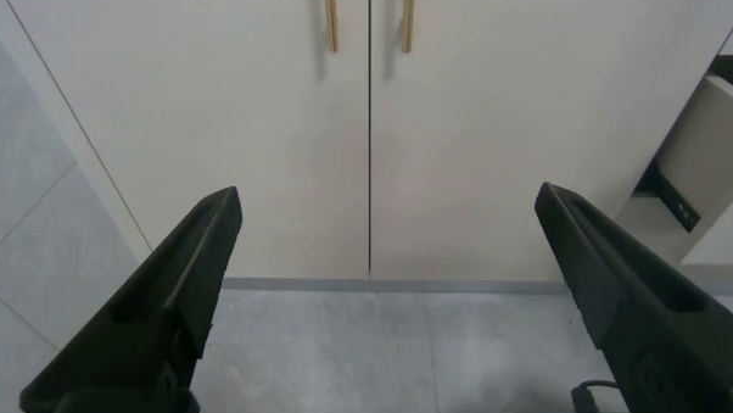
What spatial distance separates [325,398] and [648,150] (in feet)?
2.17

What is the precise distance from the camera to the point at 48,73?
0.50 m

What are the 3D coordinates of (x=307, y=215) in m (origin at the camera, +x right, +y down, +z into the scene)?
(-0.099, 0.015, 0.658)

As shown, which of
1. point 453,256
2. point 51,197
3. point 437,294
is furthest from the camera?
point 437,294

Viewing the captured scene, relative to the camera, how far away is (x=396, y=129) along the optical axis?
55.2cm

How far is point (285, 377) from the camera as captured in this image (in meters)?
0.74

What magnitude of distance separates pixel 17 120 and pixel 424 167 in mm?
541

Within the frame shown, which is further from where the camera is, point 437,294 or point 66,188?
point 437,294

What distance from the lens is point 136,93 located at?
1.690 feet

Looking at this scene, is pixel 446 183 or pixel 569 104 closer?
pixel 569 104

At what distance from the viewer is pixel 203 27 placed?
461 millimetres

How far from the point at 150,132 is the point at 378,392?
1.891 feet

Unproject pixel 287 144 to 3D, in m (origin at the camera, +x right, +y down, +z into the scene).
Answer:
(-0.113, -0.088, 0.566)

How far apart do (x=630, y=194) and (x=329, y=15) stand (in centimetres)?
53.1

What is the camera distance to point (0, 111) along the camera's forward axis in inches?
18.62

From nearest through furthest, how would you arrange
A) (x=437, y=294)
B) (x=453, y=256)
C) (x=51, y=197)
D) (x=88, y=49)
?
(x=88, y=49), (x=51, y=197), (x=453, y=256), (x=437, y=294)

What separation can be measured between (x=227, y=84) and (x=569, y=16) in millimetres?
416

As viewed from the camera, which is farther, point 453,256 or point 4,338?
point 453,256

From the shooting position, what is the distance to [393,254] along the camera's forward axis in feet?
2.37

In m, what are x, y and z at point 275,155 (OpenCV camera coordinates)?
(-0.133, -0.074, 0.579)

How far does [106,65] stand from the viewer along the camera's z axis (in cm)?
49.0

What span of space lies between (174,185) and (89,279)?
0.20m

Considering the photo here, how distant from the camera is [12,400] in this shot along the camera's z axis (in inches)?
19.16
